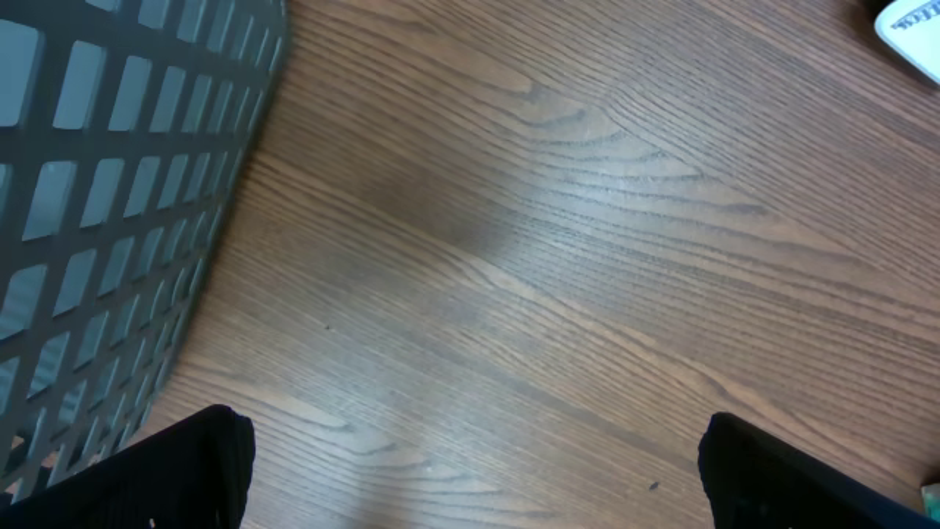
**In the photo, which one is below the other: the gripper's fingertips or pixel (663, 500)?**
Pixel (663, 500).

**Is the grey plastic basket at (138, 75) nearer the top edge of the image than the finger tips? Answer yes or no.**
Yes.

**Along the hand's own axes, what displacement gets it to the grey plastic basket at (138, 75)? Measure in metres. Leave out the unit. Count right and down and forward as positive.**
[-0.113, -0.060, 0.101]

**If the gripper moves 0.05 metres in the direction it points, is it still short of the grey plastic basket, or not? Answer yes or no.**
Yes.

